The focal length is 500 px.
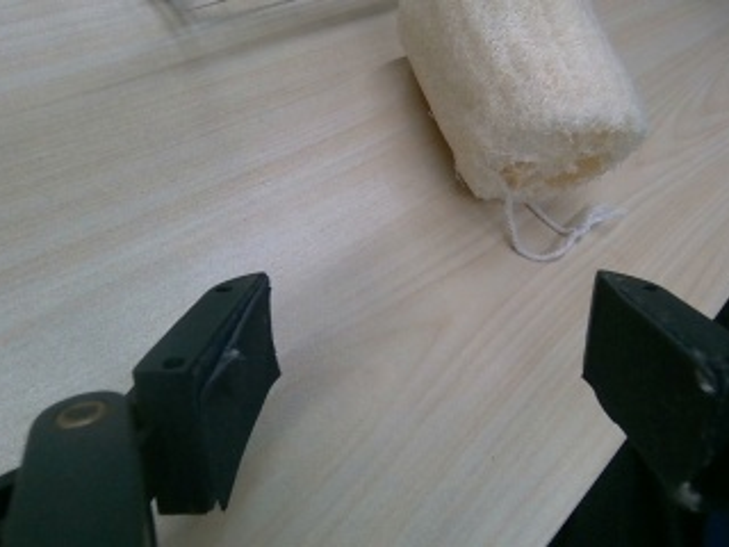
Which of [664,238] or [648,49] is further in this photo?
[648,49]

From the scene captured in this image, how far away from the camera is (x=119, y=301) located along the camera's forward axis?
0.437 feet

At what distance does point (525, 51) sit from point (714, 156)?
0.583ft

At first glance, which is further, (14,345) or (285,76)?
(285,76)

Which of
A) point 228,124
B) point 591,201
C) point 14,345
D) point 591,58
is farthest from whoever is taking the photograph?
point 591,201

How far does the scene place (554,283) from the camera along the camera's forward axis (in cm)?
18.5

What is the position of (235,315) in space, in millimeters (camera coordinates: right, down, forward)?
(-21, 7, 82)

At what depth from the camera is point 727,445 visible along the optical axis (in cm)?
6.5

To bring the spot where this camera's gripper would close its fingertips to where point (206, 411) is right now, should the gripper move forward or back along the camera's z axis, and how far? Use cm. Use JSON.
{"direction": "back", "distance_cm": 4.4}

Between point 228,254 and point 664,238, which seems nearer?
point 228,254

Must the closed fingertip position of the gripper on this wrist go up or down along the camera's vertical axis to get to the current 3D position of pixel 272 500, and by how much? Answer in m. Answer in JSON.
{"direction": "down", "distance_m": 0.050}

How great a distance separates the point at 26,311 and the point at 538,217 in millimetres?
172

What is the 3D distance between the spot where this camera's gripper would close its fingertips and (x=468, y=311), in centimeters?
5.8

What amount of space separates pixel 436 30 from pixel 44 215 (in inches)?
5.11

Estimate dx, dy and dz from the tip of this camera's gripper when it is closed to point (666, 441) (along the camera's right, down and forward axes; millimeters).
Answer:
(32, 18, -41)

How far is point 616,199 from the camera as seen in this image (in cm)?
21.5

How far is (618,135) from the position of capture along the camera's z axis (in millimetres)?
147

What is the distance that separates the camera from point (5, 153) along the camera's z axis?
0.138 meters

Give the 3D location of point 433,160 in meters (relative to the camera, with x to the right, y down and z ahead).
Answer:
(0.027, -0.043, 0.189)

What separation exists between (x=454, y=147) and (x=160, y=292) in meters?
0.104

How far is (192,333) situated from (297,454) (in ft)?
0.227

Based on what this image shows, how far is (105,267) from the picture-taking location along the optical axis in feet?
0.444

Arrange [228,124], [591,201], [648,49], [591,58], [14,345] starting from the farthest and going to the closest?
[648,49] > [591,201] > [228,124] > [591,58] > [14,345]

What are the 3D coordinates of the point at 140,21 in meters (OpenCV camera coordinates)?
(-0.076, -0.085, 0.169)

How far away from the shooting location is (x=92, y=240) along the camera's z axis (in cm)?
13.7

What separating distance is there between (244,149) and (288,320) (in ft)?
0.196

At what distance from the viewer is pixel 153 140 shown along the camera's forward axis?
0.154 metres
